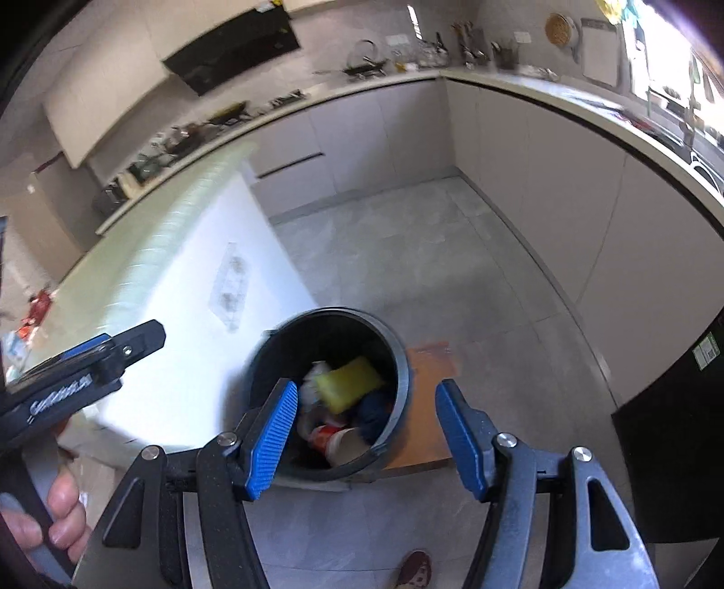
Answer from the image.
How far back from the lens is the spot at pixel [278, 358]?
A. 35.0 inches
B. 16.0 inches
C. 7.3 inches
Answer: B
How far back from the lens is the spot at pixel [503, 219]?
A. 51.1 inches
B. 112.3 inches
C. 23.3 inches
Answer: A
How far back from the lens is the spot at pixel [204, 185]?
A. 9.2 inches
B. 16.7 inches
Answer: B
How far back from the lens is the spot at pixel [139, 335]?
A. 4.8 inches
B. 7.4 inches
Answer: A
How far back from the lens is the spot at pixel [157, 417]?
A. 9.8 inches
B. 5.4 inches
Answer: A
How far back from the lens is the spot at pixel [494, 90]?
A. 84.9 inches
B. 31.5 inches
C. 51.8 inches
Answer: B
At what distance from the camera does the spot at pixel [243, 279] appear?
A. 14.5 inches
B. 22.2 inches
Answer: B
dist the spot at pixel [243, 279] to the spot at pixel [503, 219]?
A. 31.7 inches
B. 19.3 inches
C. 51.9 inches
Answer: C
